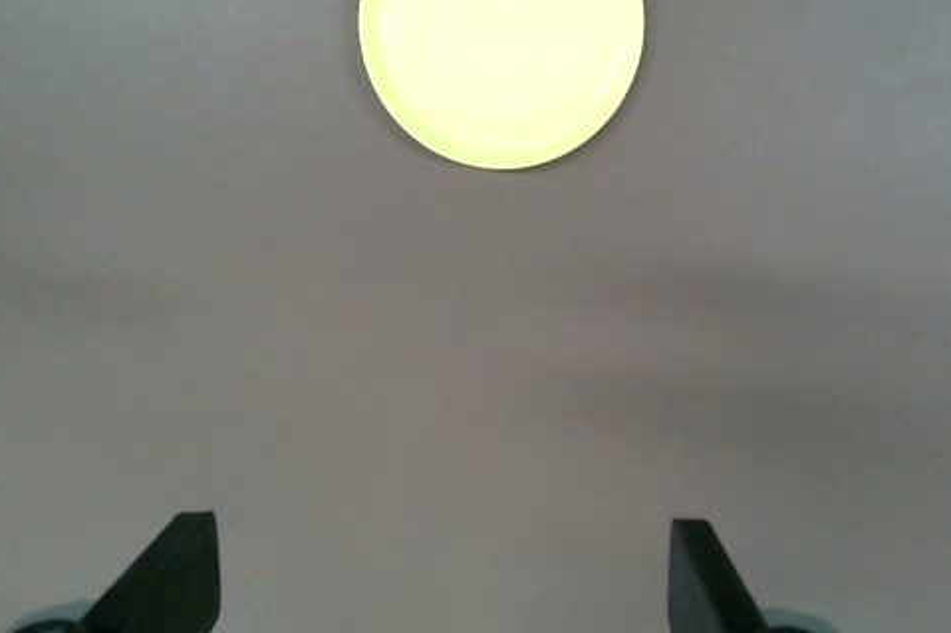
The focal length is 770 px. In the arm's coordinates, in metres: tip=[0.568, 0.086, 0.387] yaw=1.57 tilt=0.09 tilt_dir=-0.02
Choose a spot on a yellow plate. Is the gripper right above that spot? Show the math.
Yellow plate: at (501, 18)
Spot straight below the gripper: (482, 229)
Error right in the image: about 0.016 m
Error up in the image: about 0.143 m
Image right, in the arm's axes = (cos(yaw), sin(yaw)) = (cos(1.57), sin(1.57)) = (0.001, 1.000)
Image up, in the arm's axes = (-sin(yaw), cos(yaw)) = (-1.000, 0.001)
Move = error right * image right + error up * image up = 0.016 * (0.001, 1.000) + 0.143 * (-1.000, 0.001) = (-0.143, 0.016) m
New position = tip + move = (0.568, 0.086) + (-0.143, 0.016) = (0.425, 0.102) m
Distance to move = sqrt((-0.143)^2 + 0.016^2) = 0.144 m
Lined up (within 0.02 m)? 0.144 >= 0.02, so no
